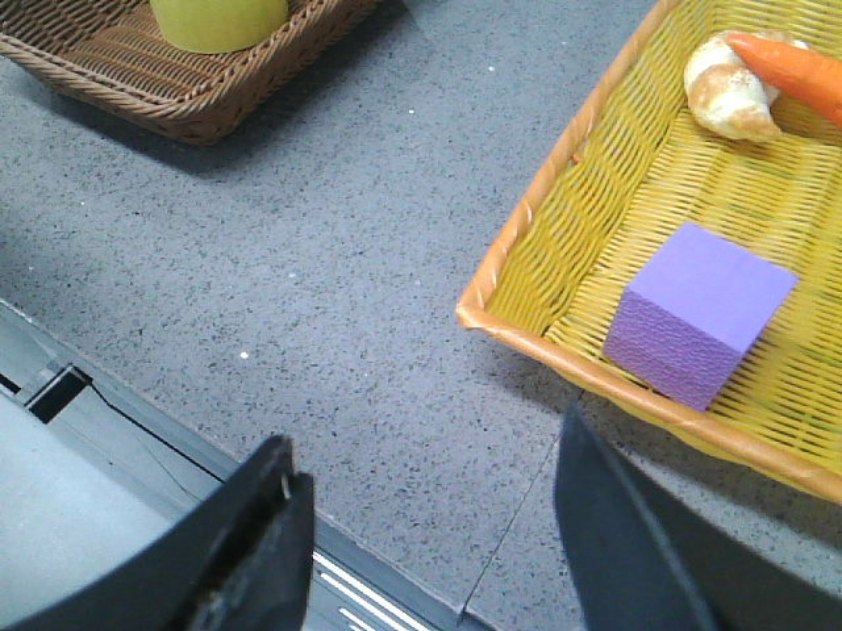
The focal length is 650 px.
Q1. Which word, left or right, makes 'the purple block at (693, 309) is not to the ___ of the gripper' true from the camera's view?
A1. left

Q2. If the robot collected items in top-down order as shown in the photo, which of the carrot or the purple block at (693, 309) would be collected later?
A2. the purple block

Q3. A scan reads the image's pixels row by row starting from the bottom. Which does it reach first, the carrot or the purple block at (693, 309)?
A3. the purple block

